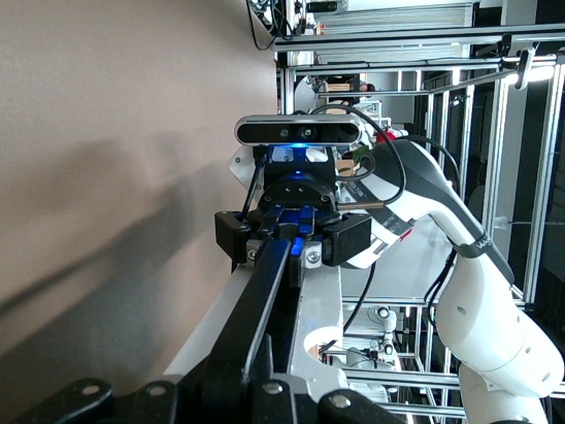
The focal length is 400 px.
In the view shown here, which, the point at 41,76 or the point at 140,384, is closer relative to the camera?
the point at 41,76

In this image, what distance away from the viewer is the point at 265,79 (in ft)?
3.733

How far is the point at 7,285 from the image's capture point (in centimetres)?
23.1

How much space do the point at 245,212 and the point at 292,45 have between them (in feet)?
3.586

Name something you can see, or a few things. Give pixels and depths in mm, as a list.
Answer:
- handle [271,301]: 157 mm

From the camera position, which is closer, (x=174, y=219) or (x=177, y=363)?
(x=177, y=363)

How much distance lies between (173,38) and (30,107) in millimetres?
268

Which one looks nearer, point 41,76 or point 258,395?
point 258,395

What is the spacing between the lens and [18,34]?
234mm

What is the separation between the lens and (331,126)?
0.313m

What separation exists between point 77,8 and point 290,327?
0.279 metres

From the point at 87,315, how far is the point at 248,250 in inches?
6.28

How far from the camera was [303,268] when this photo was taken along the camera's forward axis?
0.245 meters

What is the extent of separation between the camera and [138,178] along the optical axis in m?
0.391

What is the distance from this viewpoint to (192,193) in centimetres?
54.7

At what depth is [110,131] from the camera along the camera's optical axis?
340mm

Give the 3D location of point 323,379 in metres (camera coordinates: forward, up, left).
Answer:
(0.176, -0.073, -0.018)

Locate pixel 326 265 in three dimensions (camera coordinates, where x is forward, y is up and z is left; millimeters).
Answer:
(268, -36, -29)
